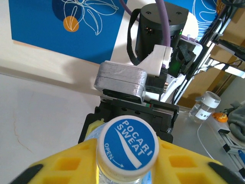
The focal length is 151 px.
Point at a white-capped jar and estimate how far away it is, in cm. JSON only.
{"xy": [206, 105], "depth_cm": 69.8}
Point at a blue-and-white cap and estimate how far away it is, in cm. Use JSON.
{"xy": [127, 142], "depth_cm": 7.0}
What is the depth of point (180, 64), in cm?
24.4
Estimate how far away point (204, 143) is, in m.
0.650
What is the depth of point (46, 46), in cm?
64.0
